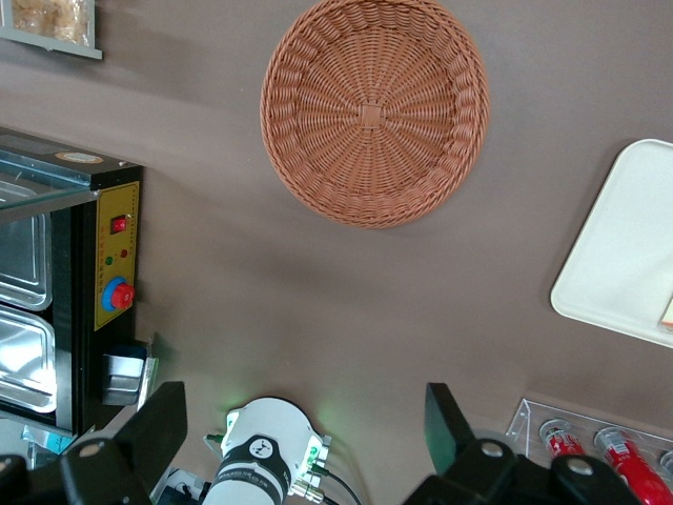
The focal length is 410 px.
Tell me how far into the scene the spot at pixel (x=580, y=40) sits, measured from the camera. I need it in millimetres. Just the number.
507
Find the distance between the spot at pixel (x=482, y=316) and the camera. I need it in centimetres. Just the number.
64.4
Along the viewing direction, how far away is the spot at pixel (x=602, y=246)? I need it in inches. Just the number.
22.8
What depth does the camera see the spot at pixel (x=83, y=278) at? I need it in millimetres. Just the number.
590
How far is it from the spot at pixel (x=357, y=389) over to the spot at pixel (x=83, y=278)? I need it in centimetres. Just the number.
47.3
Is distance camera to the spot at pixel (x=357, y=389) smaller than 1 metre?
Yep
